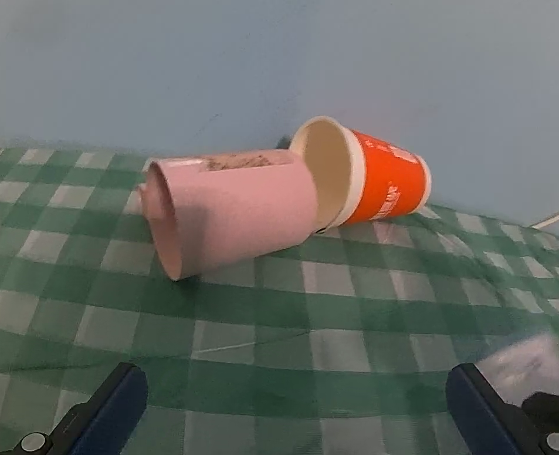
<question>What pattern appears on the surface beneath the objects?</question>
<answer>The surface bears a green and white checked pattern.</answer>
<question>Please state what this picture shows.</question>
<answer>The picture shows a pink mug and an orange and white paper cup lying on their sides on a green and white checked surface in front of a pale blue wall.</answer>
<question>For this image, determine the depth of the spot at column 115, row 94.</question>
<answer>It's about 29.9 cm away.</answer>
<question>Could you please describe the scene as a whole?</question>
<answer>A pink mug and an orange paper cup with a white interior lie on their sides, close together, on a green and white checked surface. A plain, pale blue wall stands behind them. Parts of a dark gripper are visible at the lower corners, and a blurred, pale object appears near the right edge.</answer>
<question>Which of these two is further from the camera: the spot at column 405, row 31, the spot at column 187, row 433?</question>
<answer>The spot at column 405, row 31 sits farther back.</answer>
<question>How far away does the spot at column 266, row 424 sit from the point where this was shot?</question>
<answer>Roughly 16.7 cm.</answer>
<question>Depth difference? the pale blue wall located at column 297, row 11 vs. the spot at column 367, row 402.</question>
<answer>That's about 7.3 cm.</answer>
